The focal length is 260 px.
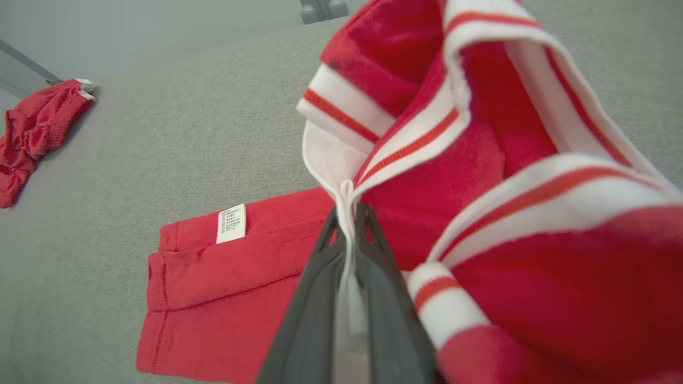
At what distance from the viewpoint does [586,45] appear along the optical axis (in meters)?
0.223

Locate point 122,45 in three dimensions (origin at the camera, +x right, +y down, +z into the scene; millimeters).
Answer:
(-633, -424, 734)

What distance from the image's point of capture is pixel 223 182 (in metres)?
0.261

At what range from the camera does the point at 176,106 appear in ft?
1.108

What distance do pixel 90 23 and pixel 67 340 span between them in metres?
0.834

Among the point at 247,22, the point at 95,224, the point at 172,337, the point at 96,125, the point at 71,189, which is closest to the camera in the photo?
the point at 172,337

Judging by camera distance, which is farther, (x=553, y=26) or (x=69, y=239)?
(x=69, y=239)

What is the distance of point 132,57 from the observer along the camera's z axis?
2.538 ft

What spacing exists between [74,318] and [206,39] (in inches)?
27.52

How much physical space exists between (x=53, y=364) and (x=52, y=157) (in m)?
0.309

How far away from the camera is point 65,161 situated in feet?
1.221

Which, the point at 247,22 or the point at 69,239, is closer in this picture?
the point at 69,239

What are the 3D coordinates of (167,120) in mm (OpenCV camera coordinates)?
(-221, -90, 330)

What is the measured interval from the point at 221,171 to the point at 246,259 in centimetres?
10.6

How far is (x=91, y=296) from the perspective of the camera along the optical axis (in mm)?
265

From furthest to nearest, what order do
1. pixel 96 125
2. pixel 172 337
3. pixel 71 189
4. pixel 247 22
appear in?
pixel 247 22 → pixel 96 125 → pixel 71 189 → pixel 172 337

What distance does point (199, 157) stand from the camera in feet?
0.932

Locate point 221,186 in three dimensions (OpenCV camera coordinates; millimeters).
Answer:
(-119, -5, 260)

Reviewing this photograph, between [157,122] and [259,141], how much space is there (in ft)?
0.564

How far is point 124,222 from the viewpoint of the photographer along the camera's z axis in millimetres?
283

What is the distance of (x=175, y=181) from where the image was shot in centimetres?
28.1

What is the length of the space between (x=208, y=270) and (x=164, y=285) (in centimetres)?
4.7

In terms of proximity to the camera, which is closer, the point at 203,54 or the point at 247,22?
the point at 203,54
